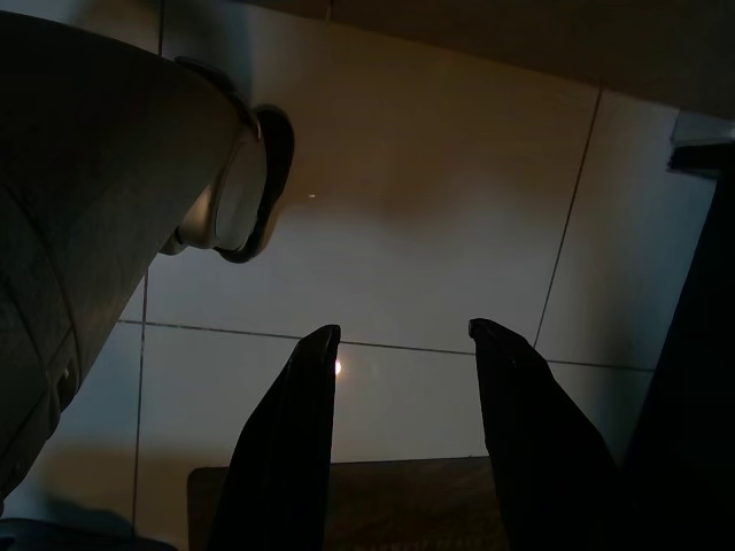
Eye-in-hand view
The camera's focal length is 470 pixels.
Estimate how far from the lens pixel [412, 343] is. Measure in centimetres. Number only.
65.1
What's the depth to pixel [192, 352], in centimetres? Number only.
60.9
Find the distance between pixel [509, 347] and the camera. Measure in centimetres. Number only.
9.1
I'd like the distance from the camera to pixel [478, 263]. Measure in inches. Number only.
25.0
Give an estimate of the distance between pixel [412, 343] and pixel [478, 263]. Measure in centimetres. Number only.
14.3
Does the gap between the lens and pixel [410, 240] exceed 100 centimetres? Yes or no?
No
